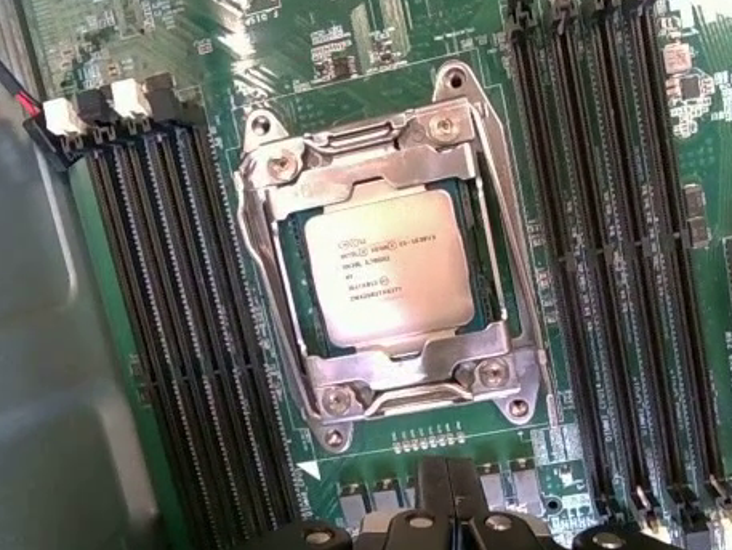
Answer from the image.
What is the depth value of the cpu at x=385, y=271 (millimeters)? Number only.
178

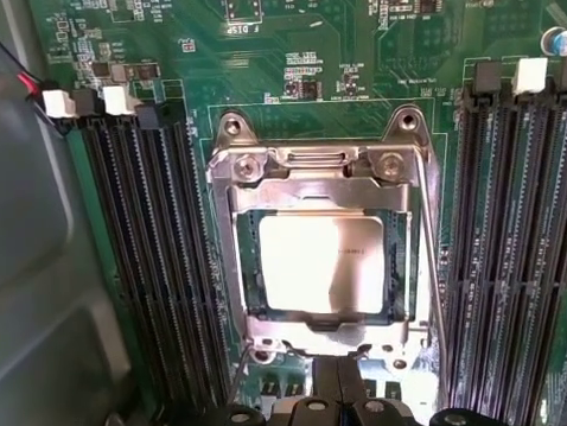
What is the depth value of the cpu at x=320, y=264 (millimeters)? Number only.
163

